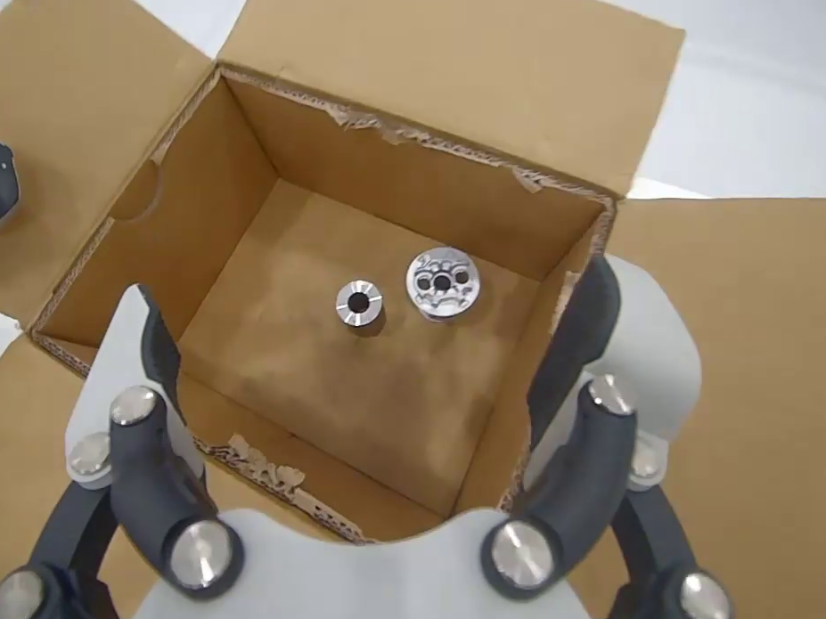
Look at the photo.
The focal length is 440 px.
How much jaw opening does the small metal cylinder @ column 357, row 302 require? Tell me briefly. The small metal cylinder @ column 357, row 302: about 3.8 centimeters.
How much distance separates the camera from the small metal cylinder @ column 357, row 302? Tell me briefly. Its depth is about 36.1 centimeters.
